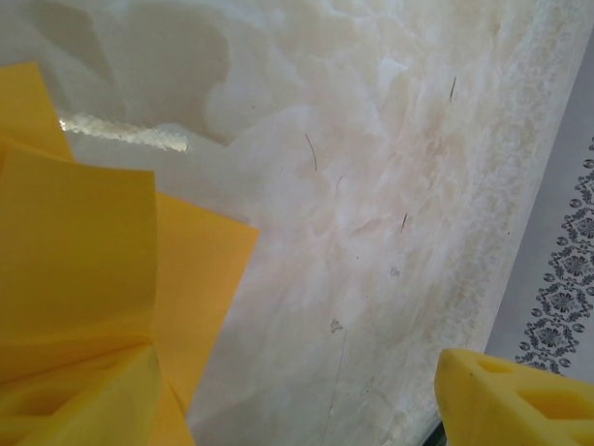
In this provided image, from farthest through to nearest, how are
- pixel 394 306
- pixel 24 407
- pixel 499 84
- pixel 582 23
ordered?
pixel 582 23 → pixel 499 84 → pixel 394 306 → pixel 24 407

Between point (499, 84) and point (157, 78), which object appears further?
point (499, 84)

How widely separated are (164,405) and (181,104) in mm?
78

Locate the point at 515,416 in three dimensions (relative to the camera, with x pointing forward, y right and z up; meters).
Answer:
(0.062, 0.036, -0.032)

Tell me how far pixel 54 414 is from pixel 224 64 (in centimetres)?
7.7

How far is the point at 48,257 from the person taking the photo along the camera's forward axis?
64 millimetres

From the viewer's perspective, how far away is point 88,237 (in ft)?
0.223

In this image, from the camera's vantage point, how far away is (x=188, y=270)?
9.5 cm

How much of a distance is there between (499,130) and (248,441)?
27.1 centimetres

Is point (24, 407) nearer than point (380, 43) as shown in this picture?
Yes

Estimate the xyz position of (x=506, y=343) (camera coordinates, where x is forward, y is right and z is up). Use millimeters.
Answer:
(618, 342, -197)

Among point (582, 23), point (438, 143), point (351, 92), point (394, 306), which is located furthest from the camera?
point (582, 23)

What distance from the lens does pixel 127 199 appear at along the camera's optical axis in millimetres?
71

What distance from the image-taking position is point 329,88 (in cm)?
12.0

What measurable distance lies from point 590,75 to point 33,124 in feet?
2.217

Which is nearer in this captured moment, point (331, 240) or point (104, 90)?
point (104, 90)

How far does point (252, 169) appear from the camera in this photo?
0.344 feet

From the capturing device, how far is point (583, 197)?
55.0 cm

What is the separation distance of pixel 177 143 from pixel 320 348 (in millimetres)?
114

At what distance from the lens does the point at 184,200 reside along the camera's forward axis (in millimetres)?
91

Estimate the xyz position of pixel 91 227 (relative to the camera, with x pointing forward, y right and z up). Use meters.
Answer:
(0.068, -0.037, -0.001)

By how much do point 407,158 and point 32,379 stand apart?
0.520 feet

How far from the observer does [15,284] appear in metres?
0.062
